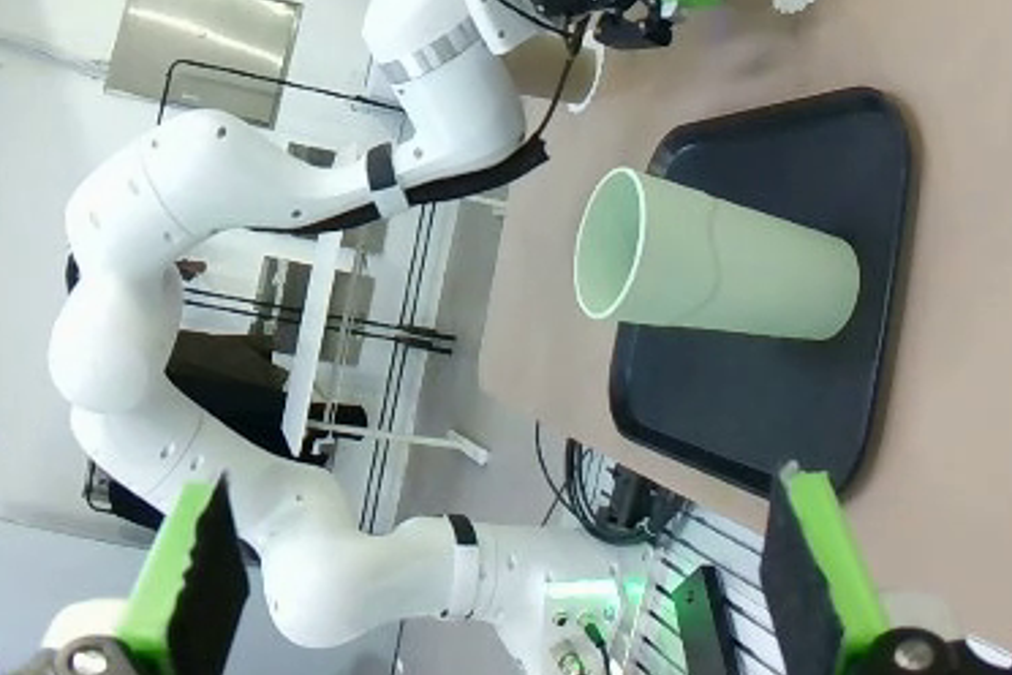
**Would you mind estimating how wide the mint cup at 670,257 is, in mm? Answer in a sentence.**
Side to side, the width of the mint cup at 670,257 is about 73 mm.

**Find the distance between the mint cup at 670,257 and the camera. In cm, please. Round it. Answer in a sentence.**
Seen from the camera, the mint cup at 670,257 lies at a depth of 51 cm.

